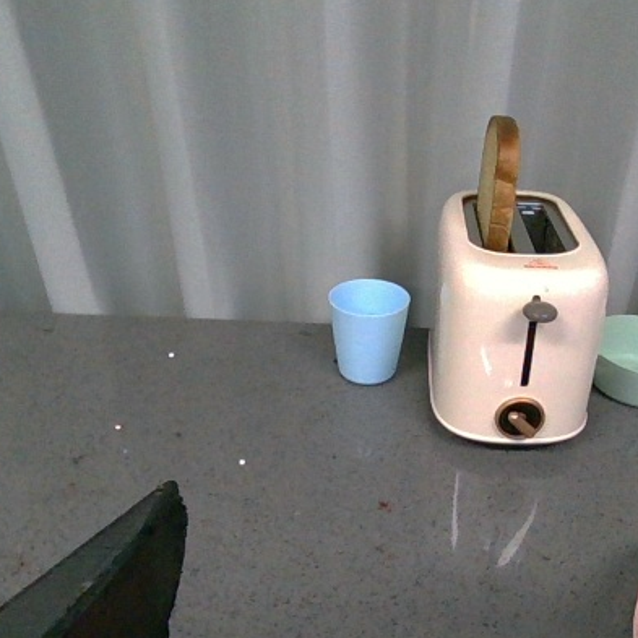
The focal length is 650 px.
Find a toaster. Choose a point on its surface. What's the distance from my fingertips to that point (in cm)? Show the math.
Where the fingertips would meet: pixel (447, 506), depth: about 10.2 cm
Toaster: pixel (518, 312), depth: about 48.5 cm
Forward = object depth - fingertip depth = 48.5 - 10.2 = 38.3 cm
Right of the fingertips: about 8.7 cm
Down from the fingertips: about -6.4 cm
Total distance = sqrt(forward^2 + right^2 + down^2) = sqrt(38.3^2 + 8.7^2 + (-6.4)^2) = 39.8 cm
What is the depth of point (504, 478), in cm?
53.5
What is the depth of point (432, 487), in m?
0.522
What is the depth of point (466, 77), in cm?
61.4
